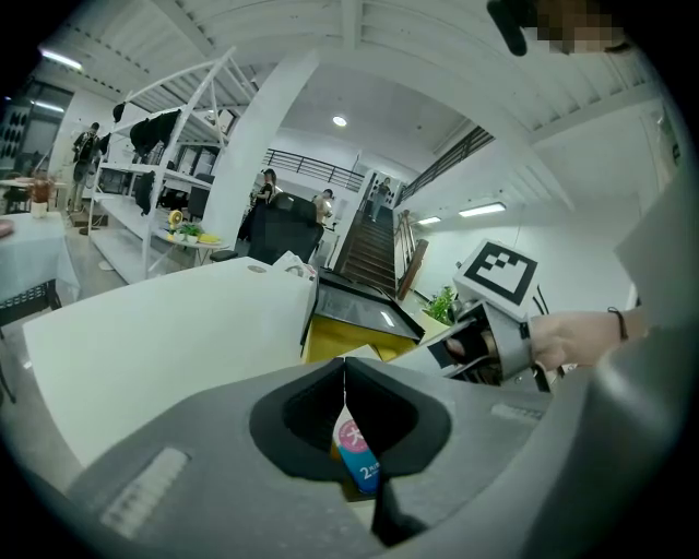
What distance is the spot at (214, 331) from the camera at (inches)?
7.7 in.
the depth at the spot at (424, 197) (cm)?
388.6 cm.
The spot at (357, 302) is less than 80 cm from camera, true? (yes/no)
Yes.
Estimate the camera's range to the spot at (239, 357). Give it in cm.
18.1 cm.
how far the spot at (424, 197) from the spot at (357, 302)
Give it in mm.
4628 mm.
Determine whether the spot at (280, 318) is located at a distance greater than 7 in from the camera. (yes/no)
Yes.
